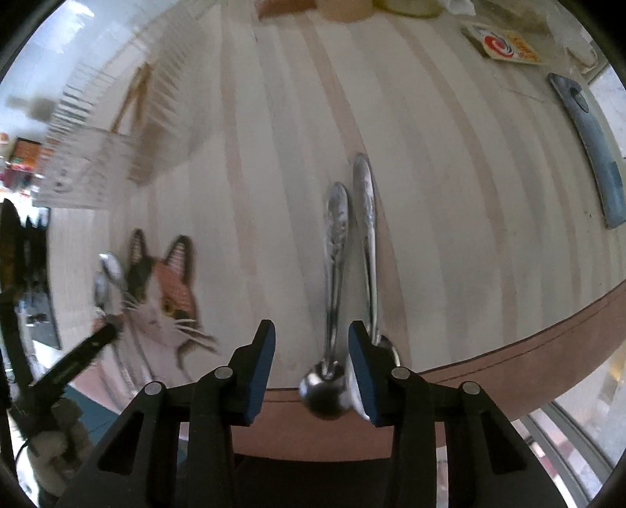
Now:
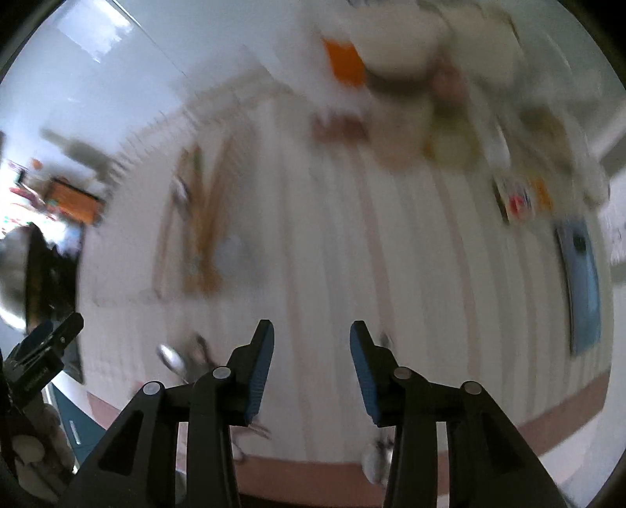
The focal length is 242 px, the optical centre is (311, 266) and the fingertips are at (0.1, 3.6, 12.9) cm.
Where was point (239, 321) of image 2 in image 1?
[175, 202]
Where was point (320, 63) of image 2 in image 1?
out of view
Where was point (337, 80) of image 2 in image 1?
out of view
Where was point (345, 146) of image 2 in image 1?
[291, 11]
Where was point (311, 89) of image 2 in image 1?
out of view
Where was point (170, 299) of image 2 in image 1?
[111, 203]
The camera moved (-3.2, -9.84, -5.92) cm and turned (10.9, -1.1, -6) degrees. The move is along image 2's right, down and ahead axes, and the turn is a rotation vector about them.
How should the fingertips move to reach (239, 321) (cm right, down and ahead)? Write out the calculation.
Same point in image 1: (175, 202)
Lens distortion: too large to triangulate
Depth by eye ≈ 24.6 cm
Right of the camera ≈ -7.7 cm
Down from the camera ≈ 5.9 cm
Offset = (right, down, depth) - fingertips = (-7.7, 5.9, 24.6) - (0.1, 3.6, 12.9) = (-7.8, 2.3, 11.7) cm
Between the fingers? no
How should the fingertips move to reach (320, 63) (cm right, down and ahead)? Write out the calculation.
Same point in image 1: out of view, so can't triangulate
Depth by eye ≈ 17.0 cm
Right of the camera ≈ 0.9 cm
Down from the camera ≈ -19.4 cm
Offset = (right, down, depth) - fingertips = (0.9, -19.4, 17.0) - (0.1, 3.6, 12.9) = (0.8, -23.0, 4.1) cm
Between the fingers? no
